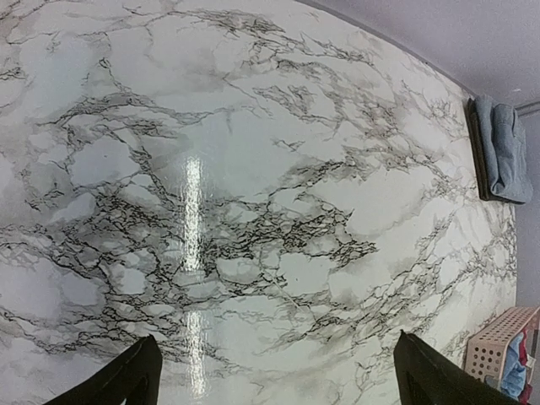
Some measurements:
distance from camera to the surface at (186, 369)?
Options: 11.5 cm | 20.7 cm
20.7 cm
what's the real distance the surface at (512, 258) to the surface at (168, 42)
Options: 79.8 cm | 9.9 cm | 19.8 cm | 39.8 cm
79.8 cm
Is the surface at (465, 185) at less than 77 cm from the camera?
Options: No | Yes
Yes
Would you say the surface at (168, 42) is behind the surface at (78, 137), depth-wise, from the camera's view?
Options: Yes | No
Yes
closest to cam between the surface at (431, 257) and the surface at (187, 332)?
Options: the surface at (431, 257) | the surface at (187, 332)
the surface at (187, 332)
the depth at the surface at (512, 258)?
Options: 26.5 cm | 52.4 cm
52.4 cm
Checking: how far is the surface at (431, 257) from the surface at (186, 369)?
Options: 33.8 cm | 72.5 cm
33.8 cm
